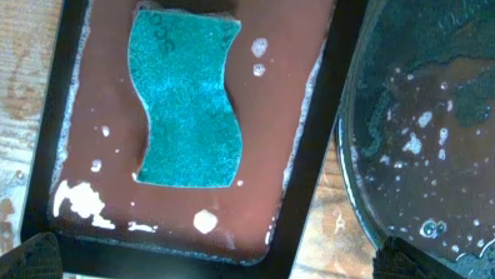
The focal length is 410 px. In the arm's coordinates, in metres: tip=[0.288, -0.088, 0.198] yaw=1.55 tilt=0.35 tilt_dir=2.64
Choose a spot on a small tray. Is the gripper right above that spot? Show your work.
Small tray: pixel (73, 113)
Where the gripper would land: (172, 124)
Offset right in the image ≈ -0.068 m
Offset up in the image ≈ 0.005 m
Image right, in the arm's axes = (cos(yaw), sin(yaw)) = (cos(1.55), sin(1.55)) = (0.021, 1.000)
Image up, in the arm's axes = (-sin(yaw), cos(yaw)) = (-1.000, 0.021)
Move = offset right × image right + offset up × image up = -0.068 × (0.021, 1.000) + 0.005 × (-1.000, 0.021) = (-0.006, -0.068) m
Target = tip + move = (0.288, -0.088) + (-0.006, -0.068) = (0.282, -0.156) m
Length of the move = √((-0.006)² + (-0.068)²) = 0.068 m
Lined up (within 0.02 m)? 0.068 ≥ 0.02, so no
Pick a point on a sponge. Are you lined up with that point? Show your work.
Sponge: pixel (189, 93)
Where the gripper would land: (172, 124)
Offset right in the image ≈ 0.012 m
Offset up in the image ≈ 0.021 m
Image right, in the arm's axes = (cos(yaw), sin(yaw)) = (cos(1.55), sin(1.55)) = (0.021, 1.000)
Image up, in the arm's axes = (-sin(yaw), cos(yaw)) = (-1.000, 0.021)
Move = offset right × image right + offset up × image up = 0.012 × (0.021, 1.000) + 0.021 × (-1.000, 0.021) = (-0.021, 0.012) m
Target = tip + move = (0.288, -0.088) + (-0.021, 0.012) = (0.267, -0.076) m
Length of the move = √((-0.021)² + 0.012²) = 0.024 m
Lined up (within 0.02 m)? 0.024 ≥ 0.02, so no
